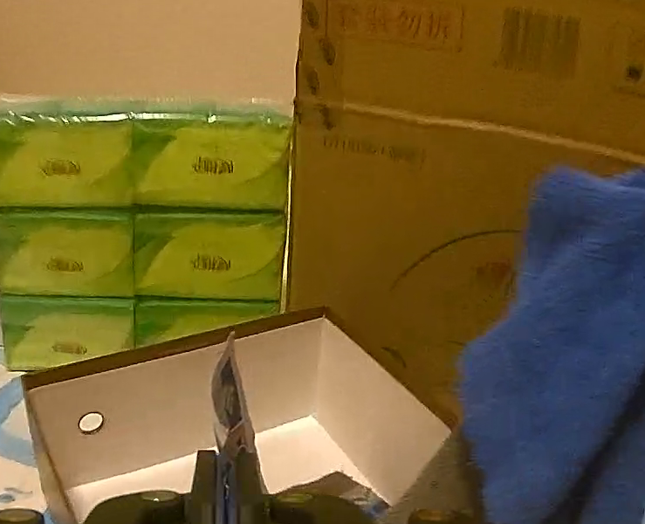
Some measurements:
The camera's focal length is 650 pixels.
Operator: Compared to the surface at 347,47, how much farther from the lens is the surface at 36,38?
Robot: 63.8 centimeters
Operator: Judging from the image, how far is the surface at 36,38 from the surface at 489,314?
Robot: 100.8 centimeters
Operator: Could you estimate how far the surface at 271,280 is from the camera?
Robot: 58.2 centimeters
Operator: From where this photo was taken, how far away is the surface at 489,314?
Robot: 52.9 centimeters
